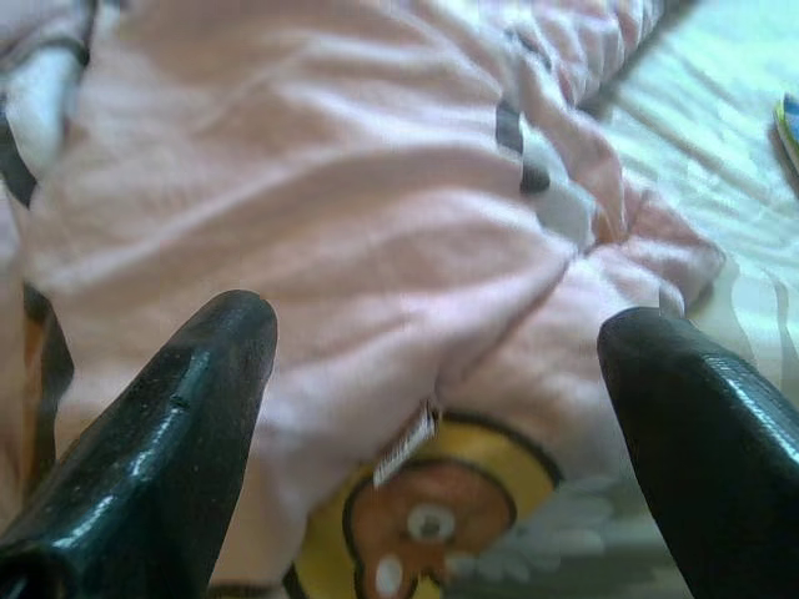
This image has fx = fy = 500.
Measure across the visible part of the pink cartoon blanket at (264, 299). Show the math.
Actual size: about 26.1 cm
Endpoints: (25, 299), (693, 299)
Size in the image = 693 - 25 = 668 px
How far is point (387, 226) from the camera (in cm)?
15.2
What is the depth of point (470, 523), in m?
0.14
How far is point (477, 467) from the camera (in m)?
0.14
